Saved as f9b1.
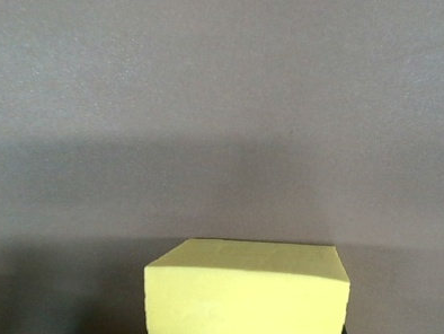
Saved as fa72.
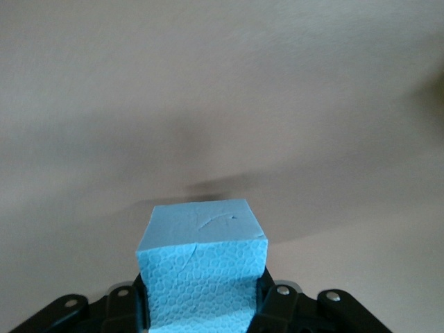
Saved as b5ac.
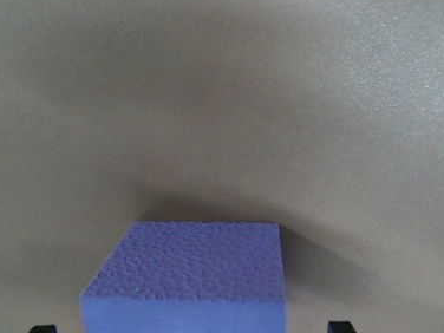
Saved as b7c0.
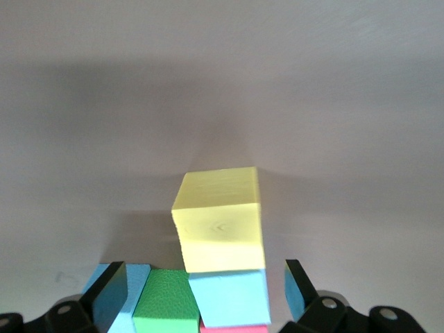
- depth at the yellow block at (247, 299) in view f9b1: 4.9 inches.
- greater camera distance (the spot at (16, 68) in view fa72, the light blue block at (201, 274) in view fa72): The spot at (16, 68) in view fa72.
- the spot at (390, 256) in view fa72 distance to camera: 9.3 inches.
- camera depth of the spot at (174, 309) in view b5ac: 5.2 inches.
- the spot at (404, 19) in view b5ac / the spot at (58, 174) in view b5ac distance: 5.7 inches.
